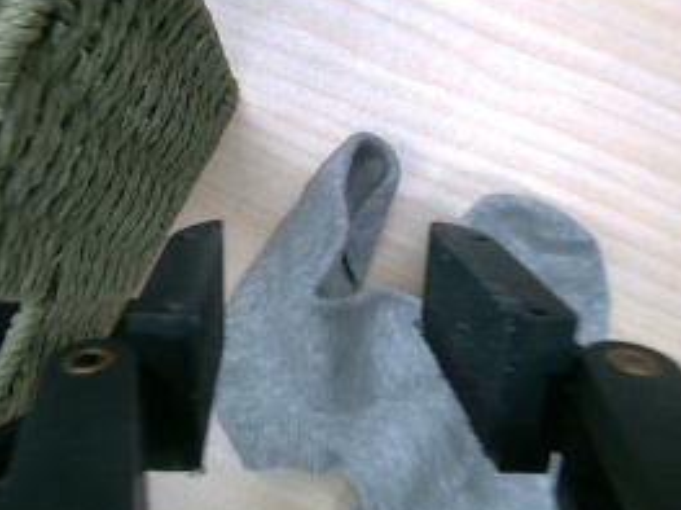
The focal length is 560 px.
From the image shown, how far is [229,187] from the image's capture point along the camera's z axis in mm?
204

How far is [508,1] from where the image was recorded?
210mm

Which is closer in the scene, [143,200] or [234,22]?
[143,200]

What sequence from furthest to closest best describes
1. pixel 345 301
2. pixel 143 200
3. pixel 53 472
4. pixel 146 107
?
1. pixel 345 301
2. pixel 143 200
3. pixel 146 107
4. pixel 53 472

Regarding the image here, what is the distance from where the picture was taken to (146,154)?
0.499 feet

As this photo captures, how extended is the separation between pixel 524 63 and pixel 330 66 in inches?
2.75

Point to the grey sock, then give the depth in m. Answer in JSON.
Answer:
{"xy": [337, 350], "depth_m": 0.193}

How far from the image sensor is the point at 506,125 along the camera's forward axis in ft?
0.68

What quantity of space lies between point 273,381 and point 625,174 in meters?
0.14

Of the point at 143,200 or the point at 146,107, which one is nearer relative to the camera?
the point at 146,107

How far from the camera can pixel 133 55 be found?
0.12 m

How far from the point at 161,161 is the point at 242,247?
0.05 metres

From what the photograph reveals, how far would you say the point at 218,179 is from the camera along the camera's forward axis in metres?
0.20

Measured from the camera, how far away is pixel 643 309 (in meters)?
0.20

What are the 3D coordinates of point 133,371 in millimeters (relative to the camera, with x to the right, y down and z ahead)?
(-26, 14, 67)

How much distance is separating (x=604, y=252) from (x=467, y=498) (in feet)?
0.32

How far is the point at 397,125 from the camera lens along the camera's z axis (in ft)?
0.68

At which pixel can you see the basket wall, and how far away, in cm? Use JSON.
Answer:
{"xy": [78, 143], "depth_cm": 11.5}

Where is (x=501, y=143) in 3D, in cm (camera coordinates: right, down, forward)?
(5.6, -4.0, 20.7)
